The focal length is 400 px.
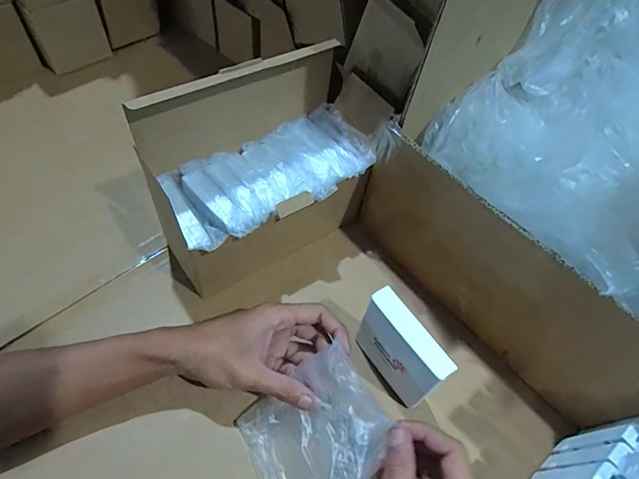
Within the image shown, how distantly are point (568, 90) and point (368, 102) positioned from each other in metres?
0.19

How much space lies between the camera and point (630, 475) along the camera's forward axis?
0.922ft

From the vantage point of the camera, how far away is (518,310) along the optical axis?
36.6 cm

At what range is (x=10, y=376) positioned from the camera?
11.54 inches

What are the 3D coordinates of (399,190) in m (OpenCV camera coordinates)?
(0.081, -0.050, 0.416)

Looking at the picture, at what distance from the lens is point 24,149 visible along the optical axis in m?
0.50

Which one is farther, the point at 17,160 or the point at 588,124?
the point at 17,160

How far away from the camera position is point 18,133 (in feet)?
1.66

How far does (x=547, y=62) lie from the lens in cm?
39.1

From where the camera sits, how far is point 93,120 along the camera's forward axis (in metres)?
0.52

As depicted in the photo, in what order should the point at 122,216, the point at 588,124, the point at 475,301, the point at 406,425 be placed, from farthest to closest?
the point at 122,216
the point at 475,301
the point at 588,124
the point at 406,425

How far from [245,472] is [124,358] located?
0.14 m

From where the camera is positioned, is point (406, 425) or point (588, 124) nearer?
point (406, 425)

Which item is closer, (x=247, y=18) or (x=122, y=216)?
(x=122, y=216)

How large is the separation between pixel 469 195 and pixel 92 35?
62.4 centimetres

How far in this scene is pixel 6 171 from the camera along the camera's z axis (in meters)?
0.50

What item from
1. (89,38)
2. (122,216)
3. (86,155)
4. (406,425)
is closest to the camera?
(406,425)

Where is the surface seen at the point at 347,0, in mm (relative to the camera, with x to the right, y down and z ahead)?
(28, -246, 413)

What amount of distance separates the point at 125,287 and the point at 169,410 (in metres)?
0.14

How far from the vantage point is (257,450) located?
33.9 cm

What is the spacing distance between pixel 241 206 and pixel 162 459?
0.748ft

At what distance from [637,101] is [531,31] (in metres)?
0.12

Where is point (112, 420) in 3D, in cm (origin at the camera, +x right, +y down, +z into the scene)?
(-18.1, 15.8, 34.0)
